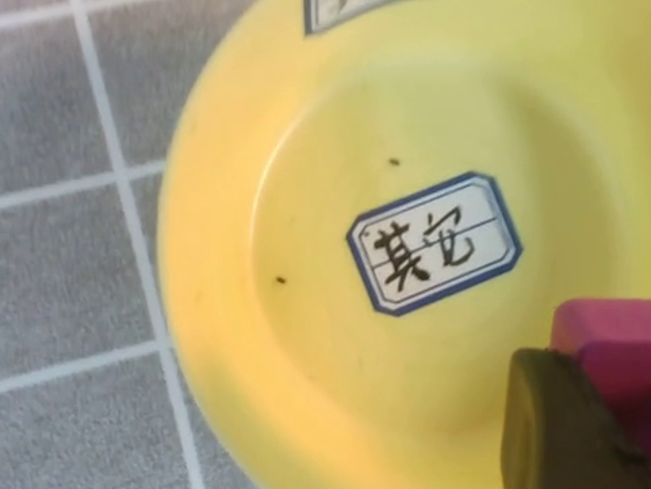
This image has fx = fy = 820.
Of pixel x=588, y=440 and pixel x=416, y=465, is the latter farther from the camera? Yes or no?
Yes
i need the depth for the yellow bowl located at x=313, y=355
18.1 cm
Does pixel x=313, y=275 fall at a range of less than 30 cm from the camera? Yes or no?
Yes
farther from camera: pixel x=209, y=416 than pixel x=646, y=264? Yes or no?
No
